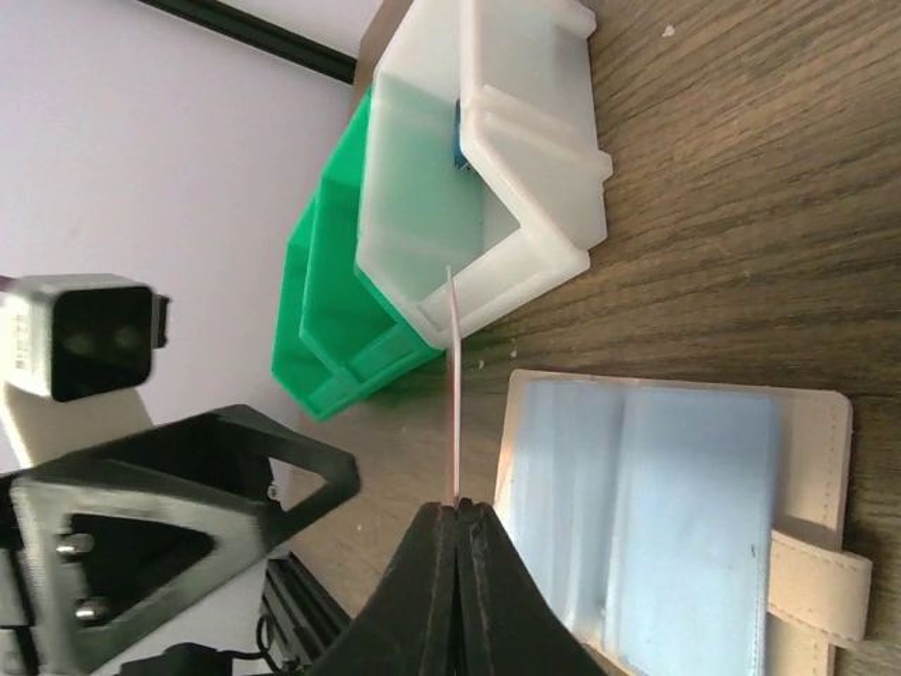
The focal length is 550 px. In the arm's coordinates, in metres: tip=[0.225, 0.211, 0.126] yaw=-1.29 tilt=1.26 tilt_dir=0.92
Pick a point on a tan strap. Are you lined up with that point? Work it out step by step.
Tan strap: at (818, 585)
Where the gripper would land if lowered straight down: (810, 554)
Error right in the picture ≈ 0.000 m
Error up in the picture ≈ -0.007 m
Picture right, in the arm's axes = (cos(yaw), sin(yaw)) = (cos(-1.29), sin(-1.29)) = (0.277, -0.961)
Picture up, in the arm's axes = (-sin(yaw), cos(yaw)) = (0.961, 0.277)
Move = error right * picture right + error up * picture up = 0.000 * (0.277, -0.961) + (-0.007) * (0.961, 0.277) = (-0.007, -0.002) m
Target = tip + move = (0.225, 0.211) + (-0.007, -0.002) = (0.218, 0.209) m
Distance to move = sqrt((-0.007)^2 + (-0.002)^2) = 0.007 m
Lined up (within 0.02 m)? 0.007 < 0.02, so yes
